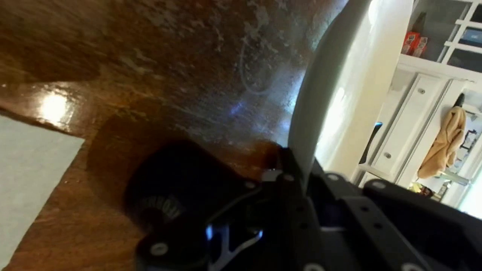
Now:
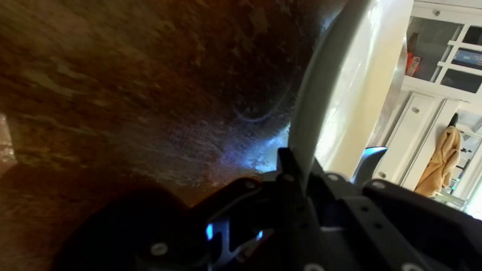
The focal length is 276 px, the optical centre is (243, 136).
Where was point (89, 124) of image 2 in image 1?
[152, 91]
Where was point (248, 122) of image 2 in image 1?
[255, 95]
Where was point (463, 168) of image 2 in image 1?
[468, 148]
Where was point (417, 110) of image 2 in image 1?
[423, 91]
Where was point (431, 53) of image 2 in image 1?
[439, 33]
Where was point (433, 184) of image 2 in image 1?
[438, 164]
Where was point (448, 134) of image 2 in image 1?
[453, 114]
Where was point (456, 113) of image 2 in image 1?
[462, 93]
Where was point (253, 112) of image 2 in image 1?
[259, 87]
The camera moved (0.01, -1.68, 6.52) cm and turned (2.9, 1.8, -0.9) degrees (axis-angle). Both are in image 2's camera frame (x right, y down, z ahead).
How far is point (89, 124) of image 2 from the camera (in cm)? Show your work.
In image 1: (152, 91)
Lens distortion: small
With the camera's turn undone = (152, 91) rotated by (-2.9, -1.8, 0.9) degrees = (144, 103)
Parallax in x = 144 - 89 = 55 px
Pixels from centre = 144 - 243 = -99 px
Depth = (focal length * move right - pixels from centre * move ahead) / parallax = (276 * 0.01 - (-99) * 6.52) / 55 = (2.76 - (-645.48)) / 55 = 648.24 / 55 = 11.8 cm
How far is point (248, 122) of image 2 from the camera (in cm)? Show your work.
In image 1: (255, 95)
Lens distortion: small
With the camera's turn undone = (255, 95) rotated by (-2.9, -1.8, 0.9) degrees = (247, 109)
Parallax in y = 109 - 122 = -13 px
Pixels from centre = 109 - 136 = -27 px
Depth = (focal length * move down - pixels from centre * move ahead) / parallax = (276 * (-1.68) - (-27) * 6.52) / (-13) = (-463.68 - (-176.04)) / (-13) = -287.64 / (-13) = 22.1 cm
